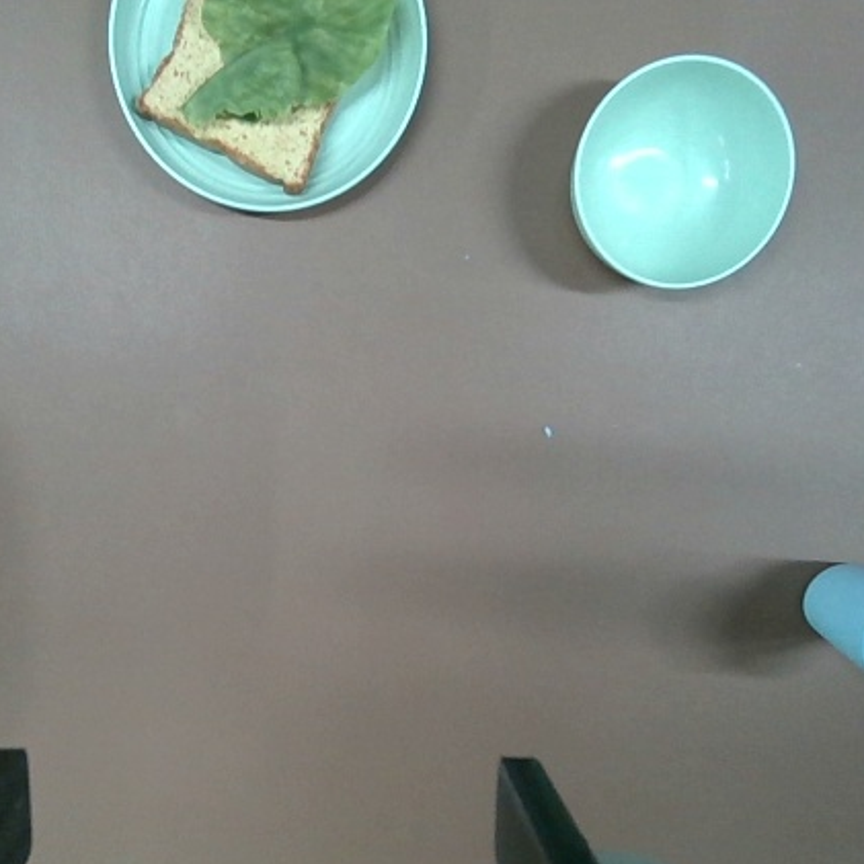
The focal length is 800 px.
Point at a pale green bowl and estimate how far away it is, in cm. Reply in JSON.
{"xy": [684, 171], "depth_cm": 51.8}
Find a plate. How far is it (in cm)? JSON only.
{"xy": [374, 111], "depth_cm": 51.4}
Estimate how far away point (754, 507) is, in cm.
57.5
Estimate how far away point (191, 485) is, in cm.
57.2
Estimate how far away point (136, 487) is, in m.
0.572
